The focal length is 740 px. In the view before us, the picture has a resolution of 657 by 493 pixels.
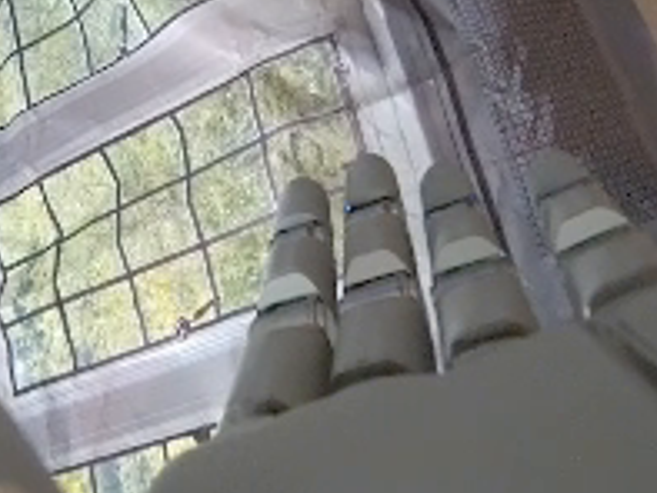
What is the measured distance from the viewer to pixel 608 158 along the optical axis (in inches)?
20.68

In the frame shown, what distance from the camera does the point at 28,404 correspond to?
598mm

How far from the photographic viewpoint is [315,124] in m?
0.53

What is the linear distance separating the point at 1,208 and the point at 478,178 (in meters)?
0.41

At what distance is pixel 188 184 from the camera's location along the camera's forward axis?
0.56 meters

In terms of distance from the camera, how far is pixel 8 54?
64.3cm

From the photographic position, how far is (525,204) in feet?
1.68

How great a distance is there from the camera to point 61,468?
58.1cm

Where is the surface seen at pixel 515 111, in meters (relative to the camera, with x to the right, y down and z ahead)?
(0.124, -0.086, 0.520)

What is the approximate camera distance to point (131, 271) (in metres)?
0.57

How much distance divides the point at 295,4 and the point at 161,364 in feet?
0.89

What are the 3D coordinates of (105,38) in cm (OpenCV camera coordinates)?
(-19.0, -16.2, 60.0)

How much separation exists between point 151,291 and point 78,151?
0.13m

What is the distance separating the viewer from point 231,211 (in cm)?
54.4

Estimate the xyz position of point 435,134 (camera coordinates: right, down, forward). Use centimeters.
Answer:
(7.0, -7.2, 52.1)
